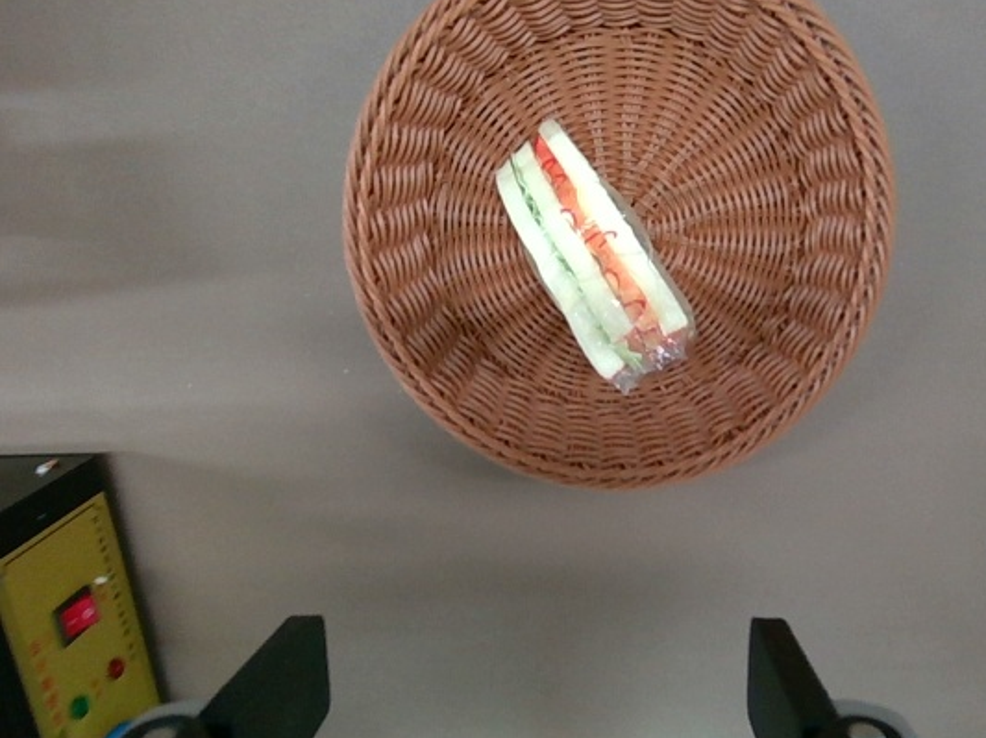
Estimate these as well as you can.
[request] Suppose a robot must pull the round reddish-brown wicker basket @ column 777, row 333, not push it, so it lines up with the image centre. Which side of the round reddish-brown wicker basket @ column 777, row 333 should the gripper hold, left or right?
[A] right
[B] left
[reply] [B] left
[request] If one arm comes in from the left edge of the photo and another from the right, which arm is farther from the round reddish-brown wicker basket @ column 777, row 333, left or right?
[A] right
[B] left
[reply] [B] left
